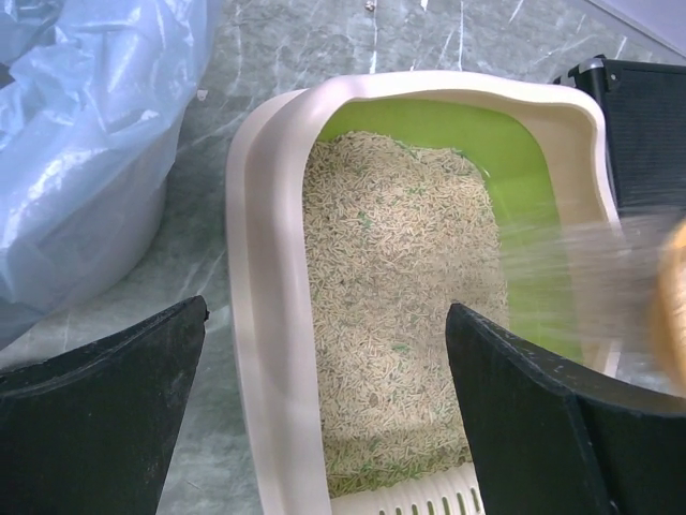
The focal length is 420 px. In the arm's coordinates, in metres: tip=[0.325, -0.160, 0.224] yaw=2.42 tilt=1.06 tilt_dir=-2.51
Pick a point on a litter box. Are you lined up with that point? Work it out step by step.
Litter box: at (534, 136)
Spot straight below the gripper: (278, 312)
Gap right in the picture ≈ 0.205 m
Gap up in the picture ≈ 0.143 m
Picture right, in the arm's axes = (cos(yaw), sin(yaw)) = (cos(2.42), sin(2.42)) = (-0.751, 0.661)
Picture up, in the arm's axes = (-sin(yaw), cos(yaw)) = (-0.661, -0.751)
Move = gap right × picture right + gap up × picture up = 0.205 × (-0.751, 0.661) + 0.143 × (-0.661, -0.751) = (-0.248, 0.028) m
New position = tip + move = (0.325, -0.160) + (-0.248, 0.028) = (0.077, -0.132) m
Distance to move = √((-0.248)² + 0.028²) = 0.250 m
Lined up (within 0.02 m)? 0.250 ≥ 0.02, so no
